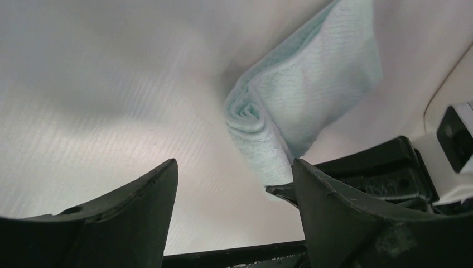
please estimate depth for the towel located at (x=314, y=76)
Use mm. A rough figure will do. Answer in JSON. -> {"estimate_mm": 219}
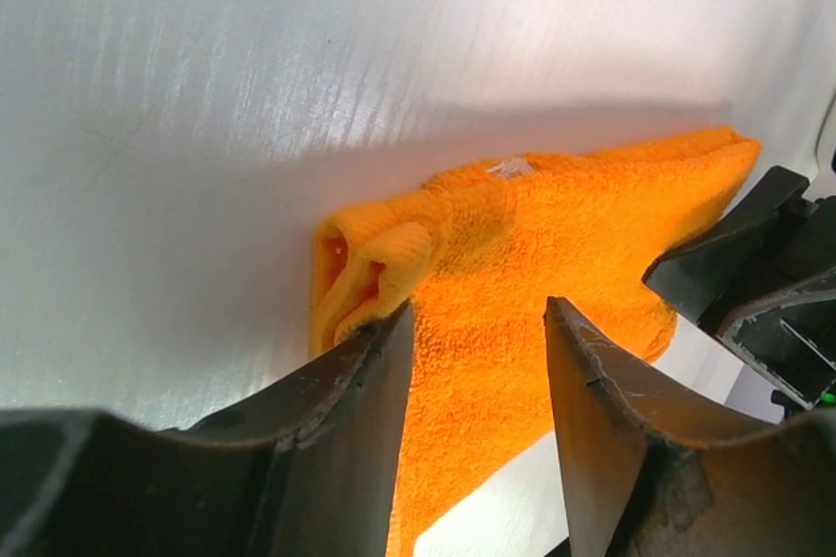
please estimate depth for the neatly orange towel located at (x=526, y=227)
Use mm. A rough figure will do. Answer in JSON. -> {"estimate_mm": 172}
